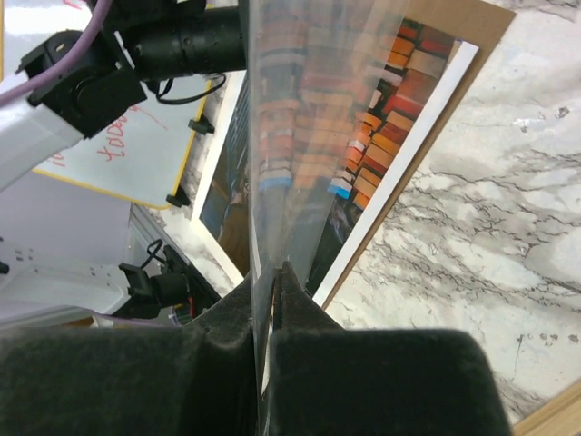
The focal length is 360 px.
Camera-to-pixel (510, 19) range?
Estimated at 27.0 cm.
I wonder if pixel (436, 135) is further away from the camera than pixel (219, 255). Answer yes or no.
no
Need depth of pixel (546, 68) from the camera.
Its depth is about 25.7 cm.
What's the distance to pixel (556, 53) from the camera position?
About 25.3 cm from the camera.
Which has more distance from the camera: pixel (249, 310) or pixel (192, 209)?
Pixel (192, 209) is deeper.
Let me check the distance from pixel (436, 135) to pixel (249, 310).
I get 28.5 cm.
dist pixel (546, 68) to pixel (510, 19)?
About 4.9 cm.
